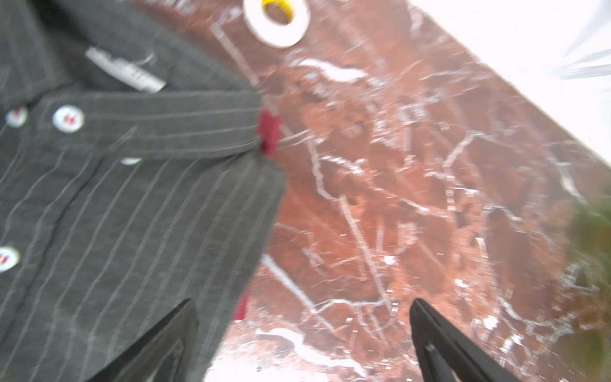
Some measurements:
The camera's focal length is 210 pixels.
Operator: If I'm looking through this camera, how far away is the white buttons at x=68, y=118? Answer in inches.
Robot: 4.5 in.
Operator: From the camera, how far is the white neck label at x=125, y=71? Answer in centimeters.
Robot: 14.1 cm.
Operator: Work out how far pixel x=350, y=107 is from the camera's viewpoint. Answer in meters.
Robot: 0.274 m.
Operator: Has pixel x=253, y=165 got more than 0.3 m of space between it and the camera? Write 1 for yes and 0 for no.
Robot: 0
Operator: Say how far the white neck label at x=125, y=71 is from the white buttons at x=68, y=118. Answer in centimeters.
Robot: 4.7 cm.
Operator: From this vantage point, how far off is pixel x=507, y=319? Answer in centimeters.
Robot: 29.3 cm.
